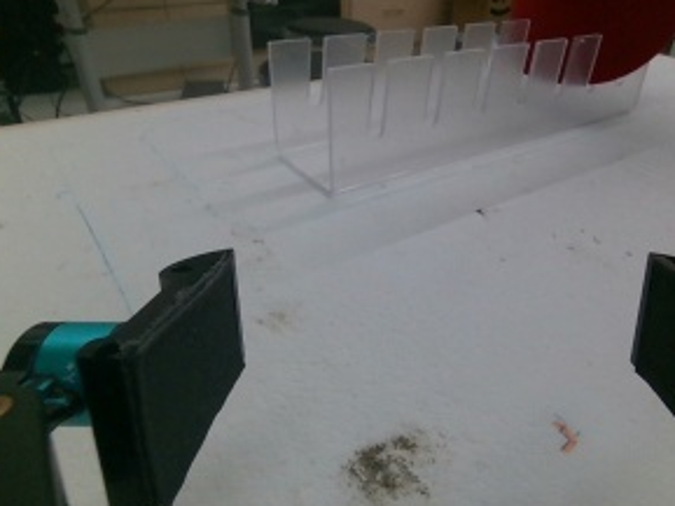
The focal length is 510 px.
[request] Relative to the cap at pixel (603, 15), how far back does point (8, 57) sit?
A: 1.120m
B: 2.055m
[reply] B
[request] Could you estimate how far the rack at pixel (442, 103) is from the camera?
A: 0.477m
B: 0.787m
C: 0.289m
D: 0.176m
[reply] C
[request] Point (274, 336) and point (673, 446): which of them is farther from the lens?
A: point (274, 336)
B: point (673, 446)
[reply] A
[request] what is the distance from camera to point (155, 12) minus the distance to point (395, 287)
A: 2.089m
B: 1.134m
[reply] A
[request] depth of point (409, 124) relative to point (314, 343), how much more
A: 0.097m
B: 0.047m
[reply] A
[request] Distance between the cap at pixel (603, 15) and point (395, 287) please
A: 0.266m
B: 0.130m
[reply] A
